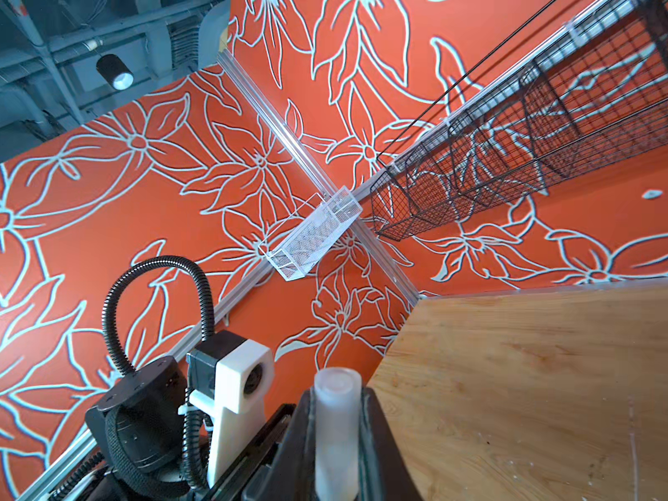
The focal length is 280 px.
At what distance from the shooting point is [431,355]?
0.70m

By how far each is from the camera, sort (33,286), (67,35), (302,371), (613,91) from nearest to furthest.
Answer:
(613,91), (33,286), (302,371), (67,35)

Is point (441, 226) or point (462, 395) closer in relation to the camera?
point (462, 395)

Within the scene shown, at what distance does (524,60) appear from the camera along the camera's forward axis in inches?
15.00

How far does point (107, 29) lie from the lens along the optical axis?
200.2 cm

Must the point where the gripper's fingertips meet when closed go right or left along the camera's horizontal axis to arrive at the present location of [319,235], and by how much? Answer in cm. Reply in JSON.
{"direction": "left", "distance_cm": 3.7}

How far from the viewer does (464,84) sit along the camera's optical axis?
473 millimetres

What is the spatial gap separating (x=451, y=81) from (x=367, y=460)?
1.855 feet

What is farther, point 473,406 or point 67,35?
point 67,35

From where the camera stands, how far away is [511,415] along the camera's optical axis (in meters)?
0.46

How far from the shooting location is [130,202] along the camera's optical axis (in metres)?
0.68

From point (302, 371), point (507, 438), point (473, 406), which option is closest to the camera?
point (507, 438)

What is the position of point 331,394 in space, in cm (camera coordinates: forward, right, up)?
(8.5, -0.1, -4.0)

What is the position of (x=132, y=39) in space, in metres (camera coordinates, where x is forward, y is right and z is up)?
(2.201, -1.601, 1.572)

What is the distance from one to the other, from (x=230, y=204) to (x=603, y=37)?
0.77 meters

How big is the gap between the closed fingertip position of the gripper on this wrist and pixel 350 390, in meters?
0.01

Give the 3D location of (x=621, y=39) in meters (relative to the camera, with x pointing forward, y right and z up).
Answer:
(0.330, 0.350, 0.241)

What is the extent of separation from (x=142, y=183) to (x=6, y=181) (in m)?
0.24

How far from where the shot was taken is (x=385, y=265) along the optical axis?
949 mm

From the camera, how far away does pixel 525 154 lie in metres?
0.48

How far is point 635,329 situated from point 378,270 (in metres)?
0.62

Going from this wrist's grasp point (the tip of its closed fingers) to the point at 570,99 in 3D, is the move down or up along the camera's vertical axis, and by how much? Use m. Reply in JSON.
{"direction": "up", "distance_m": 0.250}

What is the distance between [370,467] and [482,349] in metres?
0.64

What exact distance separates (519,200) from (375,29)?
1.360 ft

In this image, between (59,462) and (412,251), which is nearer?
(59,462)

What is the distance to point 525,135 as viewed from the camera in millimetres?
461

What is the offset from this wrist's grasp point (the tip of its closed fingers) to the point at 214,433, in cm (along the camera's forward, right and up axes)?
(8.8, -7.7, -6.2)
